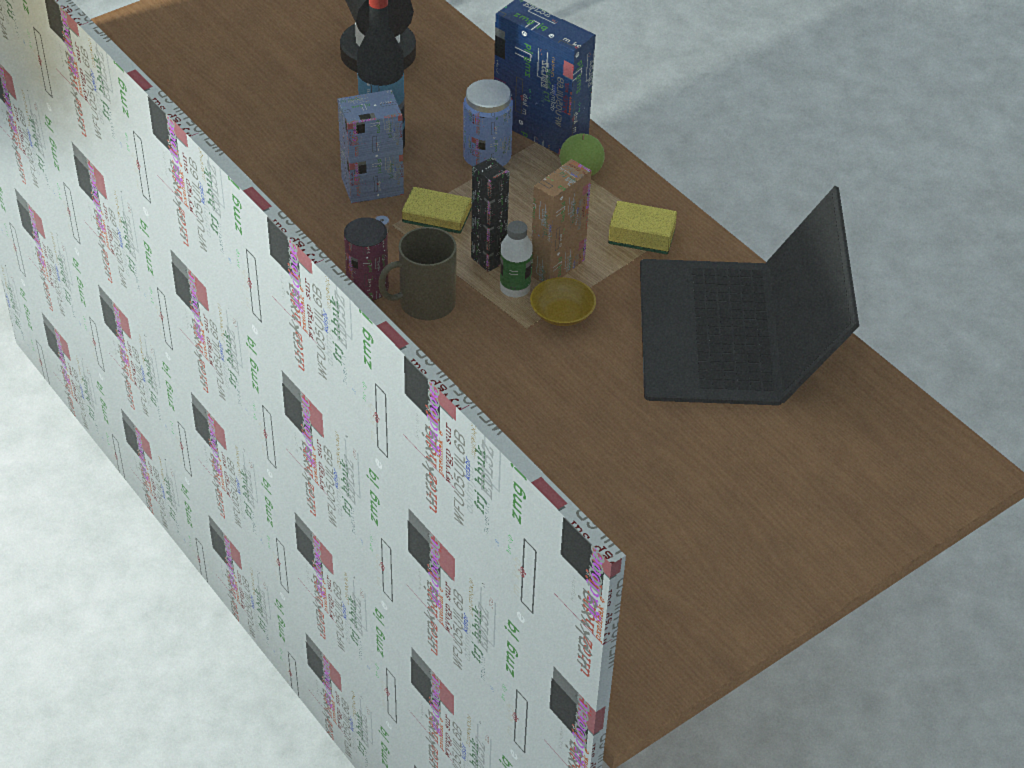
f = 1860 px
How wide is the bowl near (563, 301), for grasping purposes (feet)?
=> roughly 0.3 ft
